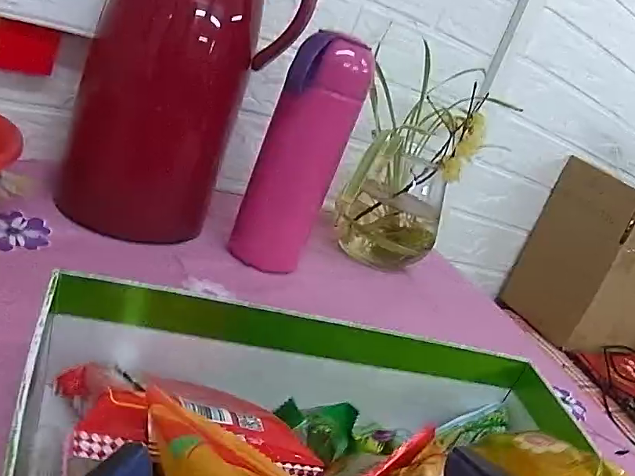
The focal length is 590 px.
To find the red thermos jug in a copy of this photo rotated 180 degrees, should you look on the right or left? right
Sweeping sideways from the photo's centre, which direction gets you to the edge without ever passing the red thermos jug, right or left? right
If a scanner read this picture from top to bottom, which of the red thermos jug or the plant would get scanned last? the plant
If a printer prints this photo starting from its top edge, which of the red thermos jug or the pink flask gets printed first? the red thermos jug
